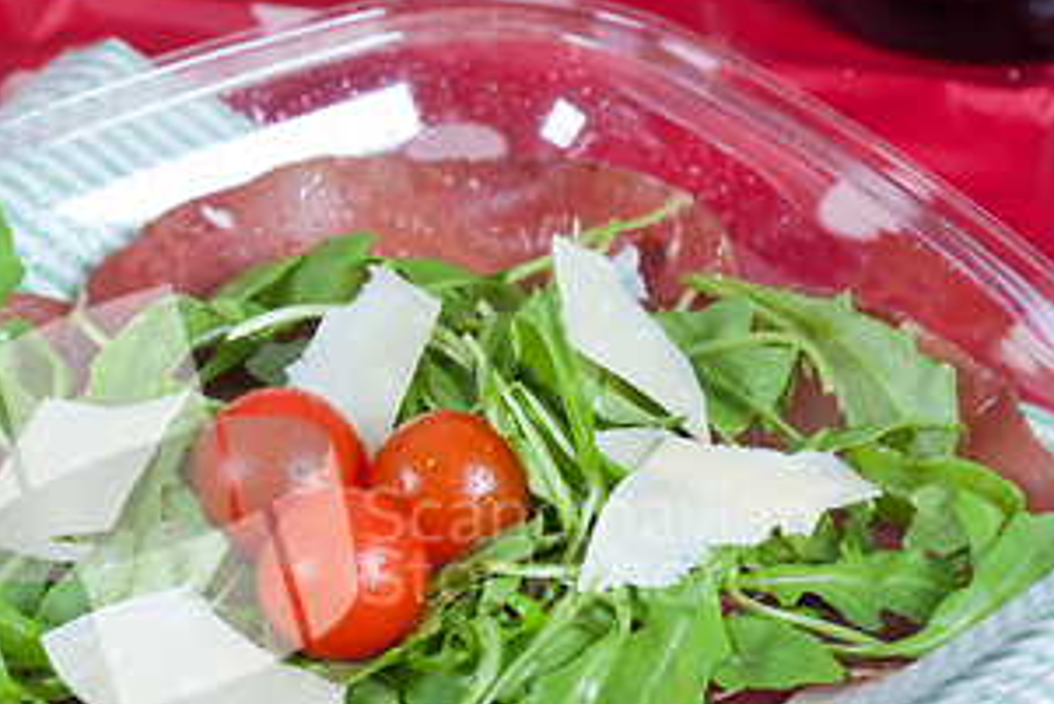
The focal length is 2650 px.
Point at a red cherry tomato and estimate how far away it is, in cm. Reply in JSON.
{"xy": [271, 460], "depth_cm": 44.4}
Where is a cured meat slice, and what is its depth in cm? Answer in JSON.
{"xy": [414, 218], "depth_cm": 53.1}
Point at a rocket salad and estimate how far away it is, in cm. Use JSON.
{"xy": [488, 611], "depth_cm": 43.6}
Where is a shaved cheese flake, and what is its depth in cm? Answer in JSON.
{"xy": [194, 688], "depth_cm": 41.7}
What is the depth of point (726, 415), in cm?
47.9
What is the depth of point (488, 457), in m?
0.450
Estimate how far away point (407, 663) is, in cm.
43.8
